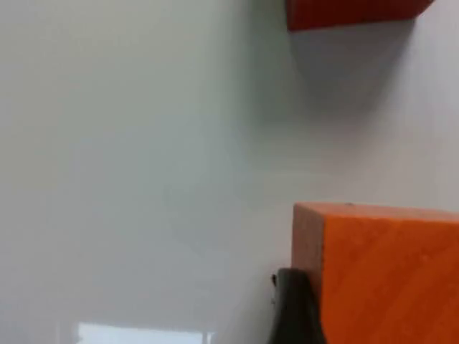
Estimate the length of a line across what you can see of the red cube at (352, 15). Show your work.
Physical size ≈ 5.0 cm
Opposite edges: (287, 15), (417, 15)
Apparent size = 417 - 287 = 130 px
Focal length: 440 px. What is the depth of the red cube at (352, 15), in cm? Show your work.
Distance = focal length × physical size / apparent size = 440 × 5.0 / 130 = 16.9 cm
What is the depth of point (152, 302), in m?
0.174
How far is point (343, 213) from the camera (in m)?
0.101
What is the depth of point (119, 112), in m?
0.173
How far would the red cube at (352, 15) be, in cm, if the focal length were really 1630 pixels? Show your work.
Distance = focal length × physical size / apparent size = 1630 × 5.0 / 130 = 62.7 cm
